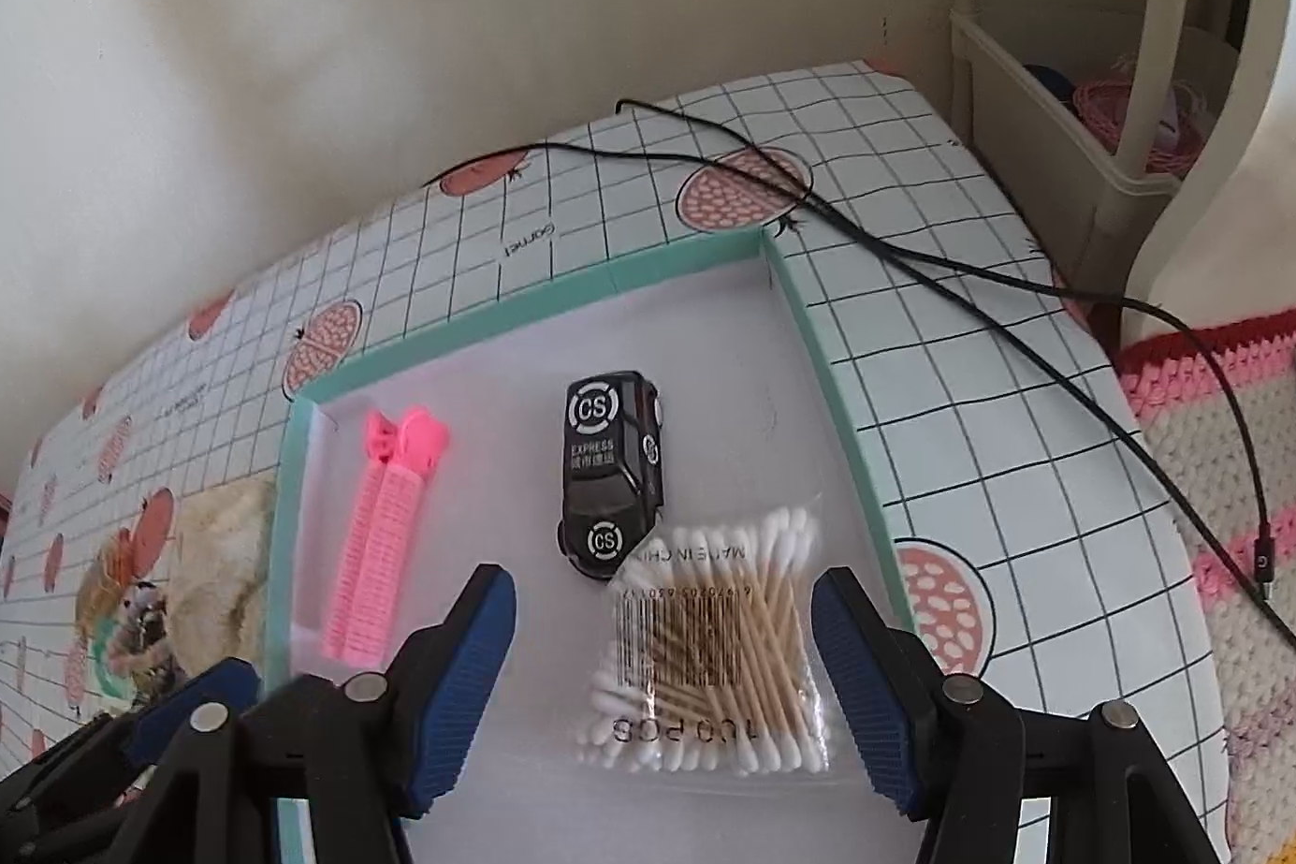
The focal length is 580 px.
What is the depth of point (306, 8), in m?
0.262
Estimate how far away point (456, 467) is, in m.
0.221
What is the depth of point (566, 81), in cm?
35.3
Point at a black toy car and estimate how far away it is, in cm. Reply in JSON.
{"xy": [613, 415], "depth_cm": 18.2}
